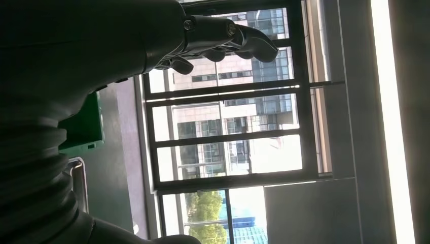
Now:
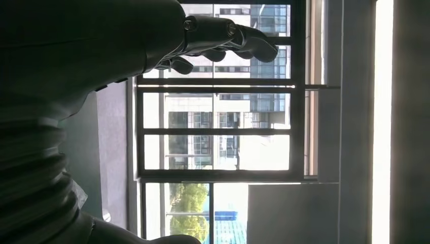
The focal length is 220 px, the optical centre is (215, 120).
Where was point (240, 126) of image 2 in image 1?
[248, 130]
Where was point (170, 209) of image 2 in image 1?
[187, 220]
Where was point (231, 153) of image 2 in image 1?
[243, 158]
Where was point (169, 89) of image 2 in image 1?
[176, 101]
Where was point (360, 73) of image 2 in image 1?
[363, 66]
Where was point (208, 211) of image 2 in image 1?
[225, 219]
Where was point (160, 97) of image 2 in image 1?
[168, 110]
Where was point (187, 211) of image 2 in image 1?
[204, 221]
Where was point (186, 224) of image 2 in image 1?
[204, 234]
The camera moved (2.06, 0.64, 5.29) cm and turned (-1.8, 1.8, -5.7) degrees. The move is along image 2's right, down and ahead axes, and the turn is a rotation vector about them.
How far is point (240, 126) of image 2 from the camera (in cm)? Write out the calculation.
Same point in image 1: (248, 130)
Lens distortion: small
Without the rotation = (248, 130) rotated by (1.8, -1.8, 5.7) degrees = (240, 126)
Disparity in x = 240 - 240 = 0 px, too small to triangulate
Depth by eye ≈ 319.2 cm
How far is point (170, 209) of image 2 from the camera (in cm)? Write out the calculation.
Same point in image 1: (187, 220)
Lens distortion: small
Without the rotation = (187, 220) rotated by (1.8, -1.8, 5.7) degrees = (171, 209)
Disparity in x = 171 - 170 = 1 px, too small to triangulate
Depth by eye ≈ 335.9 cm
